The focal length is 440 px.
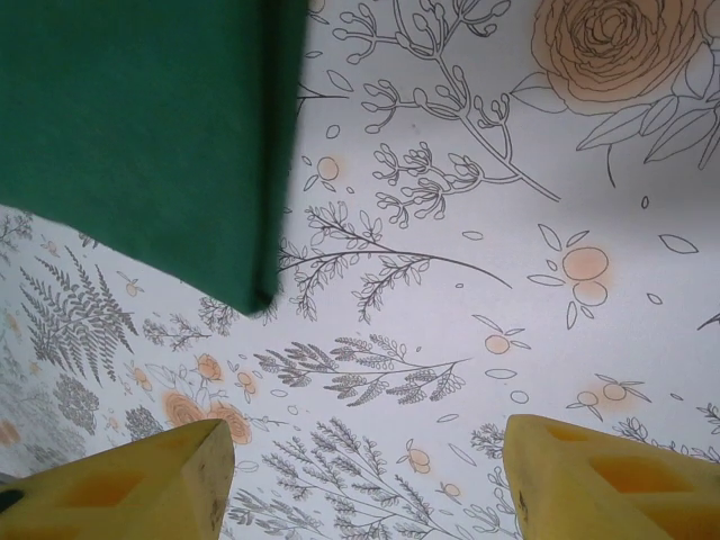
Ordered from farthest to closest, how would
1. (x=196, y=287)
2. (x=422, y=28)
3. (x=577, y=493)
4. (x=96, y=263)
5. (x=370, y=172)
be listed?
(x=96, y=263), (x=196, y=287), (x=370, y=172), (x=422, y=28), (x=577, y=493)

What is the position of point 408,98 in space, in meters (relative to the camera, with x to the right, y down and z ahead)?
(0.015, -0.055, 0.140)

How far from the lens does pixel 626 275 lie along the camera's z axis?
0.130 metres

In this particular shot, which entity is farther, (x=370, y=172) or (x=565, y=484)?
(x=370, y=172)

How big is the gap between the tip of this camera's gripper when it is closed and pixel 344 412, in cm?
12.1

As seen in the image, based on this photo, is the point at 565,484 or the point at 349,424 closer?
the point at 565,484

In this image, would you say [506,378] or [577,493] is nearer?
[577,493]

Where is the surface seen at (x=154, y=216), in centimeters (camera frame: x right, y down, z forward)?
(-9.9, -2.5, 20.8)

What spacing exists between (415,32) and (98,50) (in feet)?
0.446

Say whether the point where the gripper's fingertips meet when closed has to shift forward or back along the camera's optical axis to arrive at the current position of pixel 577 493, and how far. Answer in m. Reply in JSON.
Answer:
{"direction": "back", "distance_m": 0.029}

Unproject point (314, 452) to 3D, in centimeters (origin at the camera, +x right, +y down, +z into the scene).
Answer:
(-2.6, 9.7, 23.2)

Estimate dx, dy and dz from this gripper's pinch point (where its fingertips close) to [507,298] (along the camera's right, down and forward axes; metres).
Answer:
(0.048, -0.026, 0.057)

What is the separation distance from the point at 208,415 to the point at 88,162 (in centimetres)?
15.7

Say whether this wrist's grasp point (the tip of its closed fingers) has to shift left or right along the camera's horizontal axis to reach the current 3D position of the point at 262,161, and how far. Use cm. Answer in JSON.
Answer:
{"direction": "left", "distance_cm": 4.1}

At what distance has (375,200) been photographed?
0.524ft

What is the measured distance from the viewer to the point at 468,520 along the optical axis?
0.652 feet

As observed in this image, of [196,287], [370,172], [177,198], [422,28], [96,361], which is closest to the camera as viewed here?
[422,28]

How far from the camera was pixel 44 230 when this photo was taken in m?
0.275

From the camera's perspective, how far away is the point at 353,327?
0.614 ft

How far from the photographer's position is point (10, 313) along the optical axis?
34.8 centimetres

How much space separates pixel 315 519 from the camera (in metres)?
0.255

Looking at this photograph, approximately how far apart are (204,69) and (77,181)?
11.5 cm

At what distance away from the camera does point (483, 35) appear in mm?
124

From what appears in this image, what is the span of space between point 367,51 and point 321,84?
0.068 feet

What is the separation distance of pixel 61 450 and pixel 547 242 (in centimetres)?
47.7

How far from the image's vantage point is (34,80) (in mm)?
204

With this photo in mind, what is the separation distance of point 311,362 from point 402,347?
5.1cm
